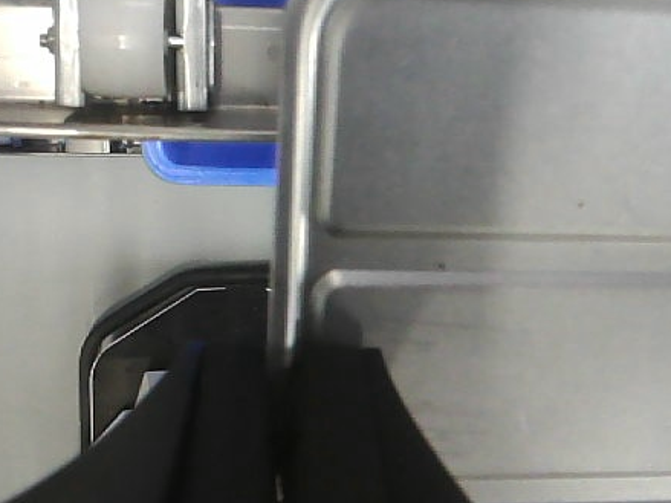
est. distance the spot at pixel (434, 254) to the tray at (529, 133) (mm) = 26
est. distance the spot at pixel (350, 344) to the spot at pixel (228, 392) (mm) = 37
est. distance the spot at pixel (459, 337) to the spot at pixel (156, 419) (mm) = 66
est. distance the spot at pixel (184, 500) to the spot at pixel (488, 305) (mm) = 76
the tray at (529, 133) observed depth (mm) = 132
more distant: the spot at pixel (184, 500) or the spot at pixel (350, 344) = spot at pixel (350, 344)
